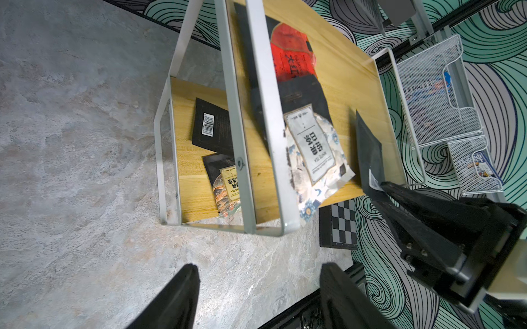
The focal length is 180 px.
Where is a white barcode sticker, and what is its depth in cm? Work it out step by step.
Pixel: (207, 129)
Edge pixels: (207, 135), (209, 114)
Size in pixels = √((209 − 207)² + (135 − 114)²) = 21 px
Real size ≈ 3.4 cm
Distance from the camera = focal length × real size / size in pixels = 180 × 3.4 / 21 = 29.1 cm
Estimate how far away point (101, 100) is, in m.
0.346
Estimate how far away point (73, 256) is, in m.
0.287
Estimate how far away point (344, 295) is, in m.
0.071
